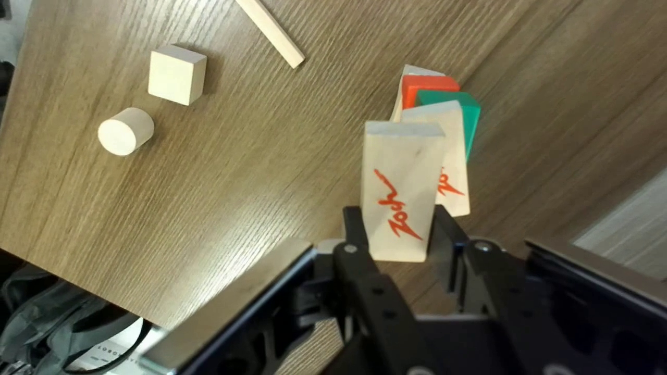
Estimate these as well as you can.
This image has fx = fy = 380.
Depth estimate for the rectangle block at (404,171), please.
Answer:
151mm
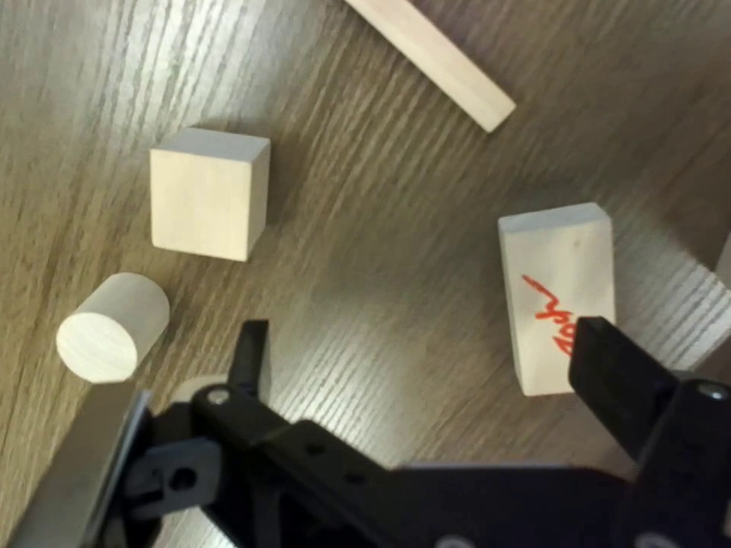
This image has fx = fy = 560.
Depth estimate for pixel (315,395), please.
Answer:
220mm
